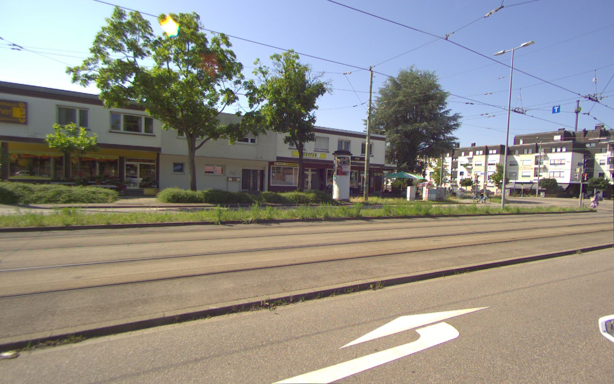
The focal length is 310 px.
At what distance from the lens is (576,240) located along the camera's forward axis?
31.9 feet

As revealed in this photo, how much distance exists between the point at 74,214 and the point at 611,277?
1300 centimetres

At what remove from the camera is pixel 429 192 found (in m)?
32.9

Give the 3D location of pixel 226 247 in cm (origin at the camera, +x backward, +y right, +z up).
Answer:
(-712, -186, -115)

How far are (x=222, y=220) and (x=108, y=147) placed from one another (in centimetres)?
2017

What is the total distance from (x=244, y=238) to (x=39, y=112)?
22444 mm

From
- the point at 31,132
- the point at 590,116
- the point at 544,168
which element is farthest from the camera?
the point at 544,168

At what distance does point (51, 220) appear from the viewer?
8489 millimetres

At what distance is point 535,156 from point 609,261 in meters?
86.2

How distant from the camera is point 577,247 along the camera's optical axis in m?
8.96

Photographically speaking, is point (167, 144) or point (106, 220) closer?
point (106, 220)

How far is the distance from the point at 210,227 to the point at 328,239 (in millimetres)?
3777

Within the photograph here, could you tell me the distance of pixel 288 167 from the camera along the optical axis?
120 feet

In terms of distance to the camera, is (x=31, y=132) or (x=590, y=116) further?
(x=31, y=132)

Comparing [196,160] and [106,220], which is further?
[196,160]

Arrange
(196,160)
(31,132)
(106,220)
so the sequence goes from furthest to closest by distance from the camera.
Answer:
(196,160) → (31,132) → (106,220)

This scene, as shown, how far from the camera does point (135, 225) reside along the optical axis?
924 cm

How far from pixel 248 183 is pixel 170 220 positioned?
862 inches

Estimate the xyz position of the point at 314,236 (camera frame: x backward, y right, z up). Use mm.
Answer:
(-8957, 155, -1135)

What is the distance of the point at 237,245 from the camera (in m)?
7.15

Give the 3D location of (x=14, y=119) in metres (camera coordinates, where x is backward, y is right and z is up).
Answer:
(-20.69, -19.40, 4.70)

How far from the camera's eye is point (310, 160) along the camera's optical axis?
33248 millimetres

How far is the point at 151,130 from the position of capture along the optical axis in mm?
24986
